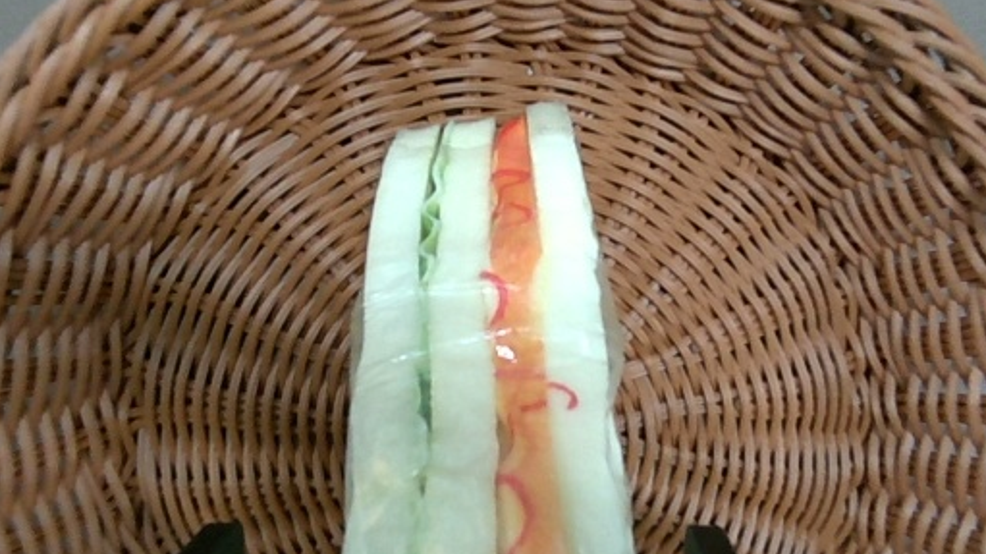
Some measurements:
* **side offset the sandwich at column 483, row 446:** 0.5 centimetres to the right.
